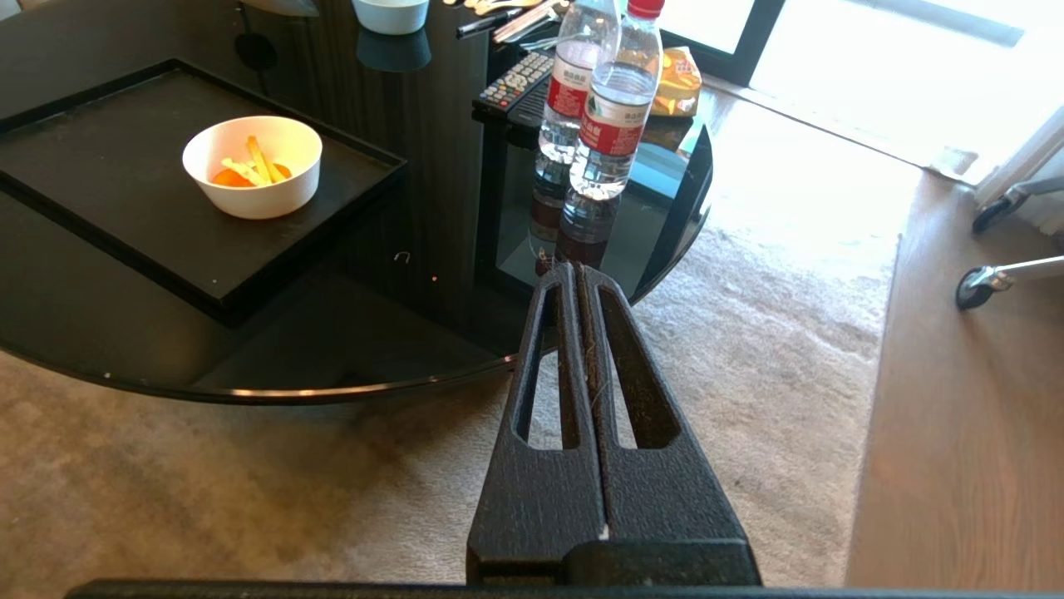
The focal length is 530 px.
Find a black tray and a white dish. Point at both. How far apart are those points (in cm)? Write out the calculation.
Black tray: at (90, 148), depth ~ 54.4 cm
White dish: at (289, 142), depth ~ 53.9 cm
Gap in the image plane ~ 21.1 cm
Depth gap = 54.4 - 53.9 = 0.5 cm
Straight-line distance = sqrt(gap in the image plane**2 + depth gap**2) = sqrt(21.1**2 + 0.5**2) = 21.1 cm
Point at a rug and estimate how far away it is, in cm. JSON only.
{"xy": [175, 489], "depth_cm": 74.3}
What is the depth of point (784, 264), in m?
1.253
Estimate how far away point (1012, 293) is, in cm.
131.4
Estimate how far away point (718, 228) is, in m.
1.309
